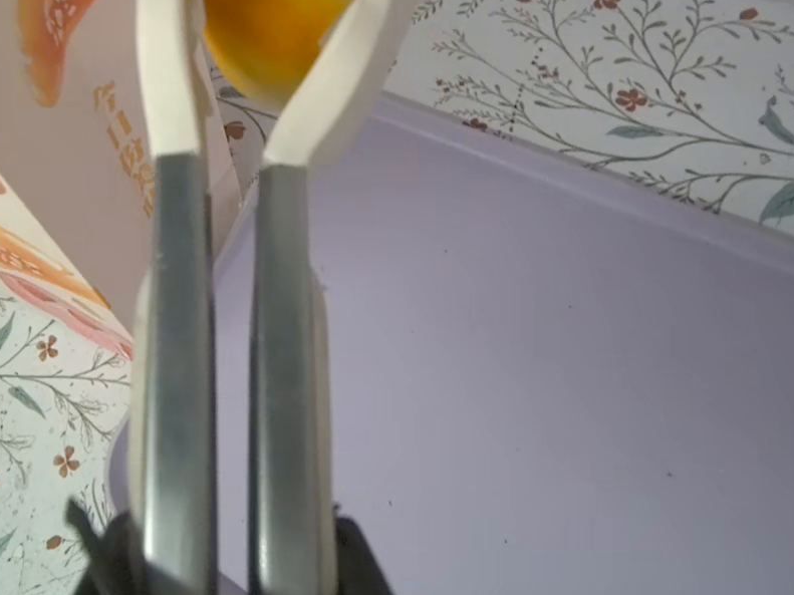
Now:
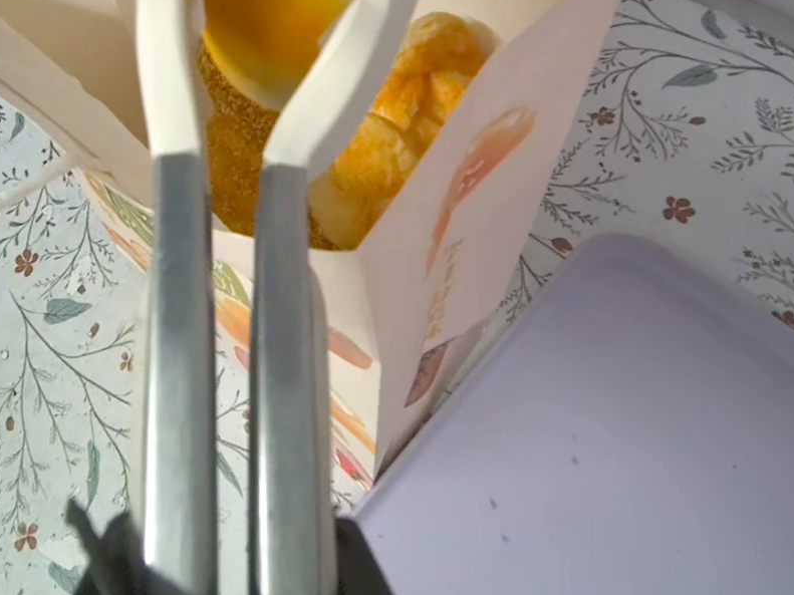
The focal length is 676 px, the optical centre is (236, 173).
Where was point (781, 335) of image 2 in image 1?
[468, 138]
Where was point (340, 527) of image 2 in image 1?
on the gripper
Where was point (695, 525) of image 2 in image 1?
[420, 307]
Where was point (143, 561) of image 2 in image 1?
on the gripper
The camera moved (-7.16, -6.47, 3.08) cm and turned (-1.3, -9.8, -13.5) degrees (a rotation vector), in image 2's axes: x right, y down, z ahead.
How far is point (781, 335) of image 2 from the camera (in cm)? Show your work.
Match in image 1: (468, 138)
Lens distortion: small, but non-square pixels can throw off triangulation
Depth by eye ≈ 34.2 cm
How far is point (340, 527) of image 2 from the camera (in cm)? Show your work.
Match in image 1: it moves with the camera, so can't triangulate
Depth by eye ≈ 8.8 cm
